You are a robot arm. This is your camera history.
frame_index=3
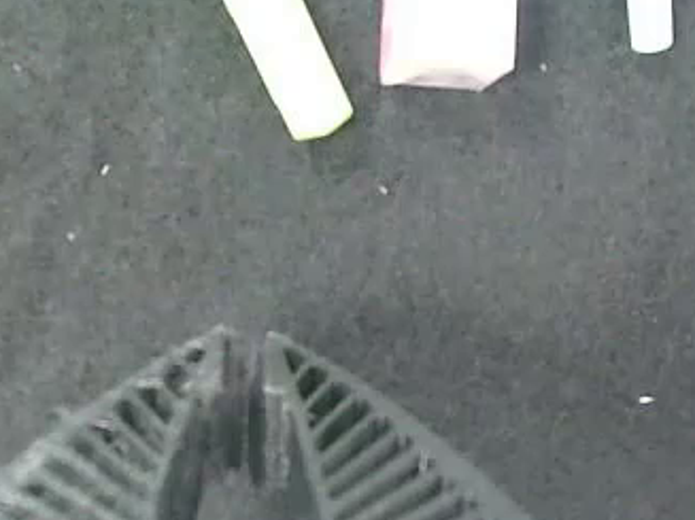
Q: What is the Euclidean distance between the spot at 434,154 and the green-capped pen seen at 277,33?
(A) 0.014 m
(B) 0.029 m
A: (B)
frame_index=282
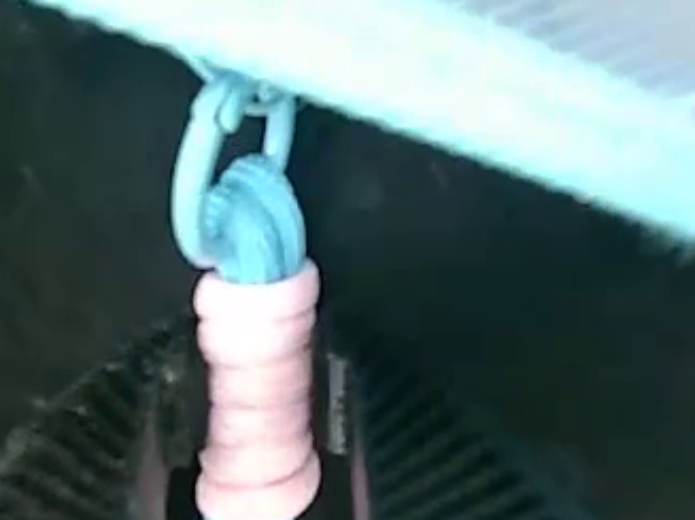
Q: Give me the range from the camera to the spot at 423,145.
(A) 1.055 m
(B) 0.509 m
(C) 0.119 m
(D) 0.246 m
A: (C)
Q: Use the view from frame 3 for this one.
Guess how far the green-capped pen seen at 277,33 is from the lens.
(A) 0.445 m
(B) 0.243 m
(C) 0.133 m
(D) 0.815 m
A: (C)
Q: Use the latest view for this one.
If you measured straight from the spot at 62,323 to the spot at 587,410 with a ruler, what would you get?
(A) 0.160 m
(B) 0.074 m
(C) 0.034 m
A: (B)
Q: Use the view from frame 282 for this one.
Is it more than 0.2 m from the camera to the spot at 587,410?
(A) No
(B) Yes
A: (A)
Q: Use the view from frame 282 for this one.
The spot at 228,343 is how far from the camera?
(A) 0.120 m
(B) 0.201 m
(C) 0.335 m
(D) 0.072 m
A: (A)
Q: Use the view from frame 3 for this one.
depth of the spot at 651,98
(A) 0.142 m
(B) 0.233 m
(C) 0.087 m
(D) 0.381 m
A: (A)
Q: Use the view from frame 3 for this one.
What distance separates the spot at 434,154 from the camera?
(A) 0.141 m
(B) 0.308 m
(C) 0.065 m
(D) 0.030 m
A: (A)
